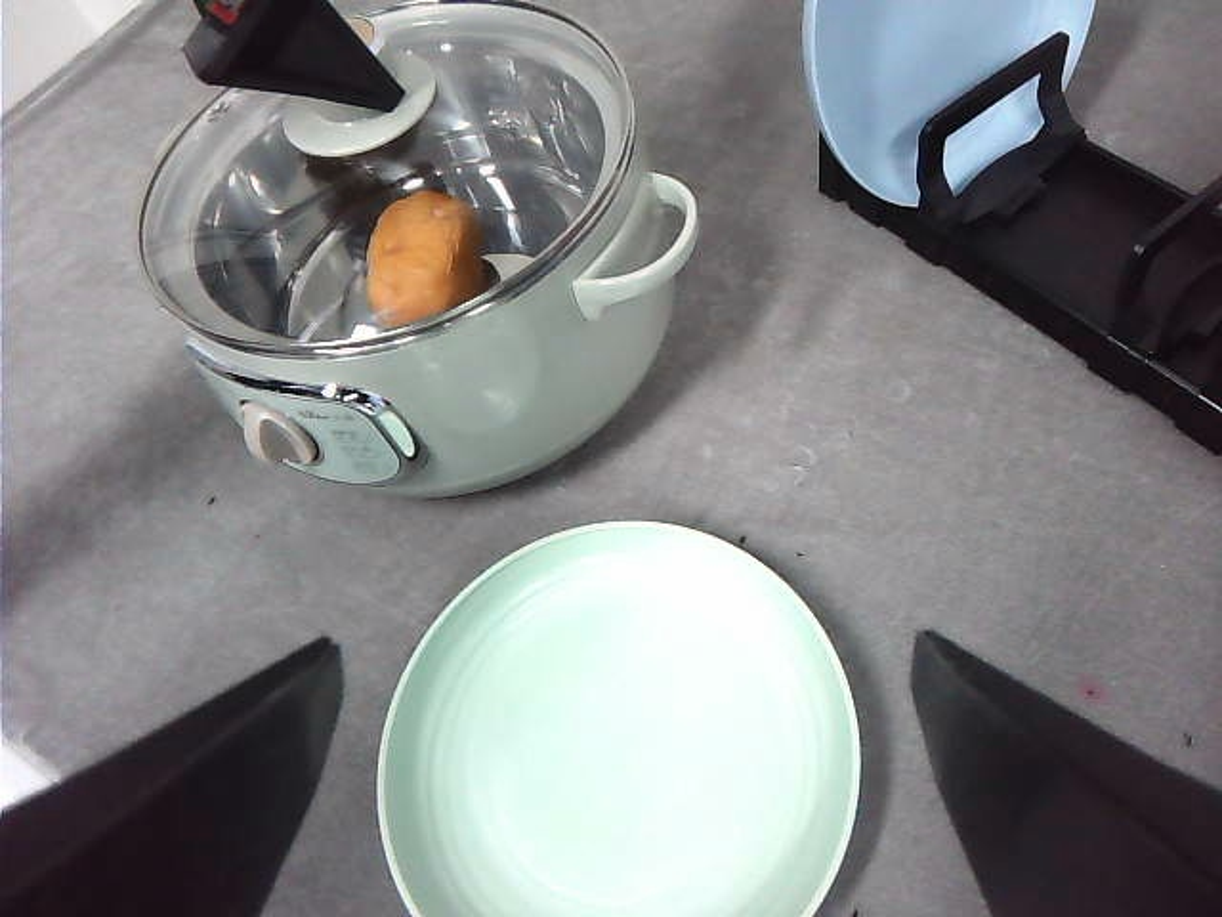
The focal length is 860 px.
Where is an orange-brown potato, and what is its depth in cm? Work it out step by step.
Position in the image: (426, 268)
Endpoints: (369, 274), (480, 233)
Size in the image = √((480 - 369)² + (274 - 233)²) = 118 px
True size ≈ 6.1 cm
Distance from the camera = focal length · true size / size in the image = 860 · 6.1 / 118 = 44.5 cm
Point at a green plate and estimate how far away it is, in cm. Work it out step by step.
Position in the image: (621, 734)
Endpoints: (388, 719), (854, 719)
Size in the image = 854 - 388 = 466 px
True size ≈ 19.5 cm
Distance from the camera = focal length · true size / size in the image = 860 · 19.5 / 466 = 36.0 cm
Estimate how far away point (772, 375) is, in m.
0.47
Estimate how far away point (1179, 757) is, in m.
0.34
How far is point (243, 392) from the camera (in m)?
0.38
